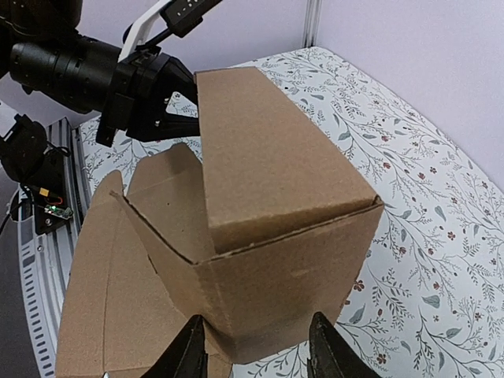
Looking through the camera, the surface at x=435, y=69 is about 46 cm away.
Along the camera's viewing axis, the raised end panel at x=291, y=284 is 8 cm out.
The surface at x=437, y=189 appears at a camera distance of 42 cm.
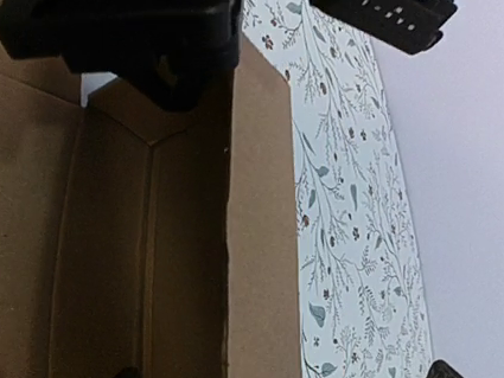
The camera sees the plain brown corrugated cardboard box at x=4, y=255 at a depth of 15 cm.
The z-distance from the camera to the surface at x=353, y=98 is 52 cm.
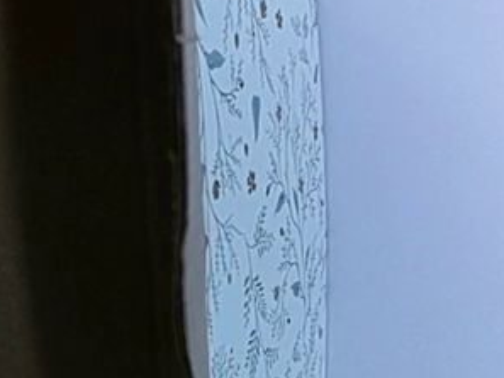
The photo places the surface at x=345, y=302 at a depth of 64 cm.
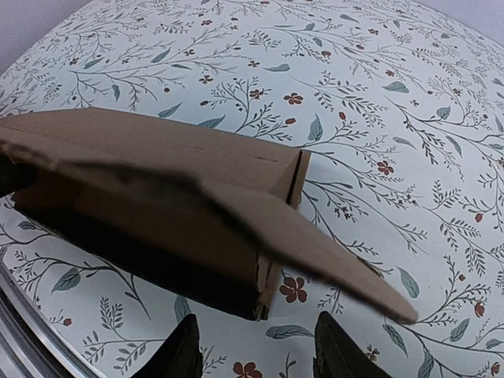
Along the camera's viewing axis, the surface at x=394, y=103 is 24 cm out.
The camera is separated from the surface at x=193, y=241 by 18 cm.
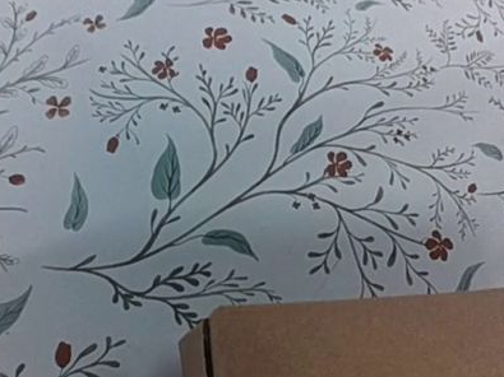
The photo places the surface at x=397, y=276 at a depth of 22 cm.
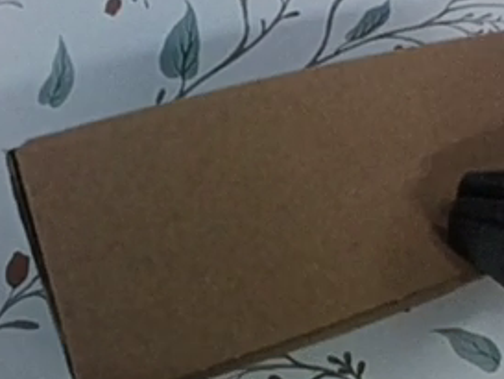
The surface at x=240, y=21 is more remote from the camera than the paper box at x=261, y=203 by 11 cm.
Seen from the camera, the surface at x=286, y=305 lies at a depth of 11 cm.
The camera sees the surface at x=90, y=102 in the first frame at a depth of 18 cm.
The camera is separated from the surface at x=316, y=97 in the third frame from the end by 24 cm.
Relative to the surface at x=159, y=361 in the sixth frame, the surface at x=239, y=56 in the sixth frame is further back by 12 cm.
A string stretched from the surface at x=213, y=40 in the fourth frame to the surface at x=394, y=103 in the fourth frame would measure 22 cm.
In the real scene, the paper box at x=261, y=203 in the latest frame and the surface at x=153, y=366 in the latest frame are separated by 4 cm, point to point.
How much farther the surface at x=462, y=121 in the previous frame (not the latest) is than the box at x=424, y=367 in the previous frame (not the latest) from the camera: 17 cm.
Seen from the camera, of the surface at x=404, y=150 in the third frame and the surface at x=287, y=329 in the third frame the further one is the surface at x=404, y=150 in the third frame.
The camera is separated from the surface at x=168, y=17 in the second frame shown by 9 cm.
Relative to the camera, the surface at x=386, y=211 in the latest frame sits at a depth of 12 cm.
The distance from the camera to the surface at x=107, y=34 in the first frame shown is 45 cm.
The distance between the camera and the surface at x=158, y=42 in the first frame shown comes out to 18 cm.
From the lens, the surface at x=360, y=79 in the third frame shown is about 57 cm away.
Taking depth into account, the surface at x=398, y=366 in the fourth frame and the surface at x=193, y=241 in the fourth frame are 17 cm apart.
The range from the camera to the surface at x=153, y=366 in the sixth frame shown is 10 cm.
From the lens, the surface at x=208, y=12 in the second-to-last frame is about 24 cm away.
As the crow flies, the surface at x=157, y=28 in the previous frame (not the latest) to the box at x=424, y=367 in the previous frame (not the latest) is 21 cm.
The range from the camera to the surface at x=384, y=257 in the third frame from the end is 17 cm.
